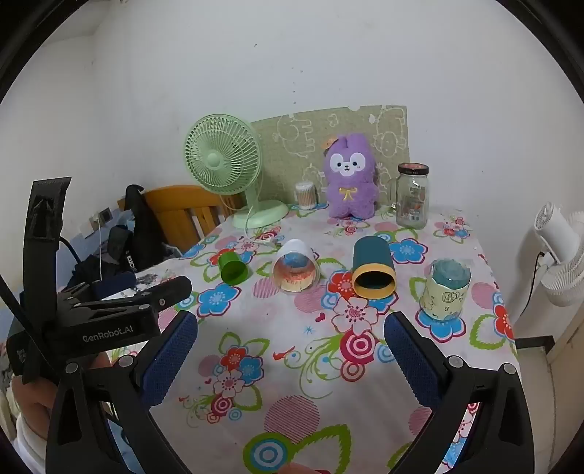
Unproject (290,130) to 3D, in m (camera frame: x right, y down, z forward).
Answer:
(0.001, -0.349, 0.598)

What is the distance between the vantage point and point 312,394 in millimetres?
214

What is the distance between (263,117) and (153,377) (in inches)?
27.71

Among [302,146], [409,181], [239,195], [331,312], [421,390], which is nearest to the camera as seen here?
[421,390]

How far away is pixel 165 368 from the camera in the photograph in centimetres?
7.2

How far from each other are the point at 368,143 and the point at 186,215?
792 mm

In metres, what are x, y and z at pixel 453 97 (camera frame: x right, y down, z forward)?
(0.417, -0.389, 0.360)

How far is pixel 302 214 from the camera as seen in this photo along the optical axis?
634mm

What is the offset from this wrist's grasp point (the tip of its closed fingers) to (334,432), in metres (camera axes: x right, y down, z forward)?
(0.044, 0.150, 0.040)

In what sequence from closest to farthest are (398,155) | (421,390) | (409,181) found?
(421,390)
(409,181)
(398,155)

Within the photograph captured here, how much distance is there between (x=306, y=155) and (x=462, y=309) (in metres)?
0.564

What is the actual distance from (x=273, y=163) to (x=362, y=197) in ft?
1.033

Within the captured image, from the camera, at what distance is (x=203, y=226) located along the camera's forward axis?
2.989 feet

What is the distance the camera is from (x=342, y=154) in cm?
52.5

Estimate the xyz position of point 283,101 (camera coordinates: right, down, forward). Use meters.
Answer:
(-0.019, -0.428, 0.552)

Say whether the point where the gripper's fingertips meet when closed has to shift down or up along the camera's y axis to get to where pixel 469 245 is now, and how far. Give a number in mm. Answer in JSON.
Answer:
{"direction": "up", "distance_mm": 43}

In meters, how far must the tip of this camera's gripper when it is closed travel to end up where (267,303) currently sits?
0.238

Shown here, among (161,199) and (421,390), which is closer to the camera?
(421,390)

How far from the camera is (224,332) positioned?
12.52 inches

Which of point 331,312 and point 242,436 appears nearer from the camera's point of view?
point 242,436

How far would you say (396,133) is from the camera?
0.491 meters

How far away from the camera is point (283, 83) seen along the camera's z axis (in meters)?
0.519

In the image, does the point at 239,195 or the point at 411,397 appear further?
the point at 239,195

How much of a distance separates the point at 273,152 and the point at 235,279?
433 millimetres

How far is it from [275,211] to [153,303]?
0.543 metres

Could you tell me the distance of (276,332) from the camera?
30.4cm

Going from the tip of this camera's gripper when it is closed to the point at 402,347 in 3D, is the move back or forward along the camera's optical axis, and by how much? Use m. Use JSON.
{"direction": "back", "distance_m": 0.040}
